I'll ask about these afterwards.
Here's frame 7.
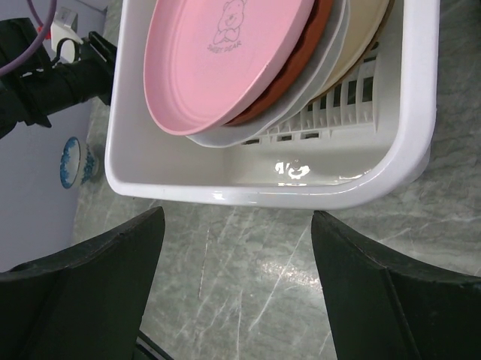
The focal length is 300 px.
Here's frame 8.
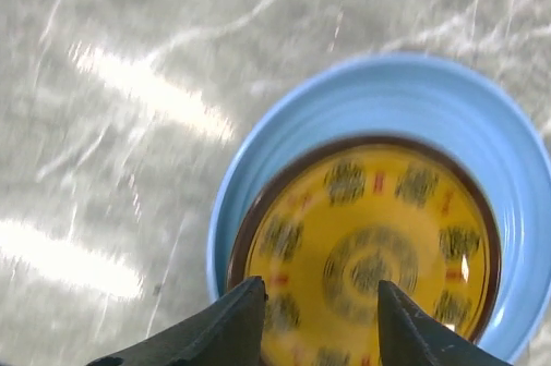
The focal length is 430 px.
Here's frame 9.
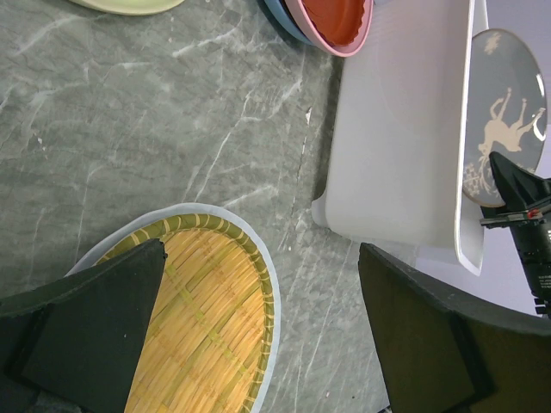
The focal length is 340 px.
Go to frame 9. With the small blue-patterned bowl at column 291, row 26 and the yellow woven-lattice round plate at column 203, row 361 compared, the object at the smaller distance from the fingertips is the yellow woven-lattice round plate.
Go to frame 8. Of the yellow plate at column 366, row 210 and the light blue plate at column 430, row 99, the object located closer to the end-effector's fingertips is the yellow plate.
